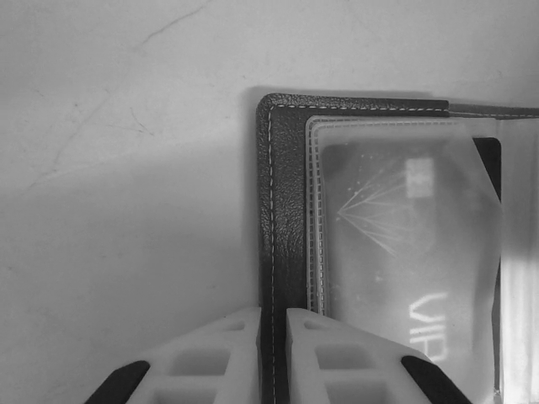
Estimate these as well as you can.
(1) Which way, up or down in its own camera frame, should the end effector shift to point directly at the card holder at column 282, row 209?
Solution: up
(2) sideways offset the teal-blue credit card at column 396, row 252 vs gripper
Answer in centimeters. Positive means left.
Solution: -3.6
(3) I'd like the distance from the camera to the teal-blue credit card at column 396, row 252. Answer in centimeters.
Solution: 9.7
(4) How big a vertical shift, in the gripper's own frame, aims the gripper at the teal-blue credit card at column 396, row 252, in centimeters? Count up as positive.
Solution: +1.6
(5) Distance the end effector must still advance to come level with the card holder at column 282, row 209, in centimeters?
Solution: 1.1
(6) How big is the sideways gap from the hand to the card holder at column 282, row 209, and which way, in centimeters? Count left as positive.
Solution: -0.2
